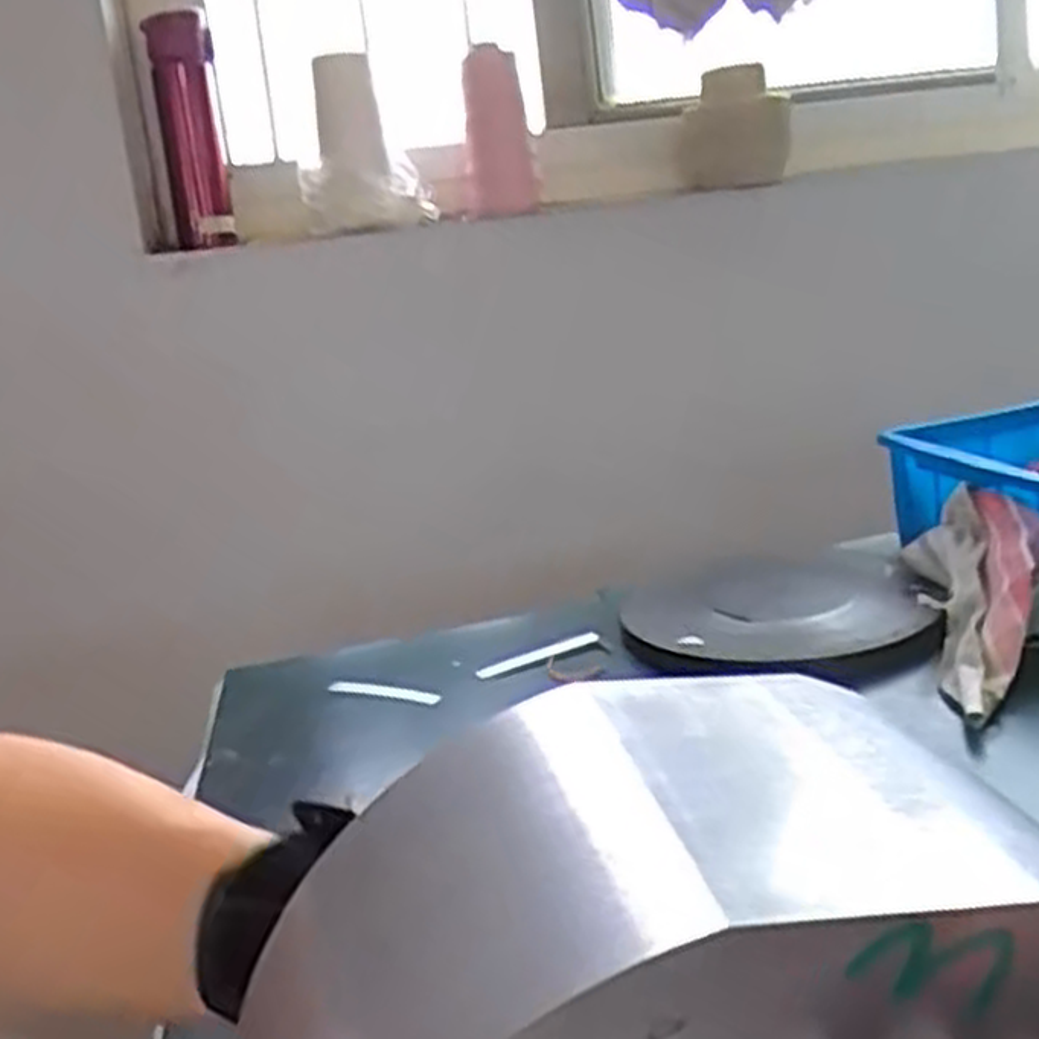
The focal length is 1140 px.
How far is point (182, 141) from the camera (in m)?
1.04
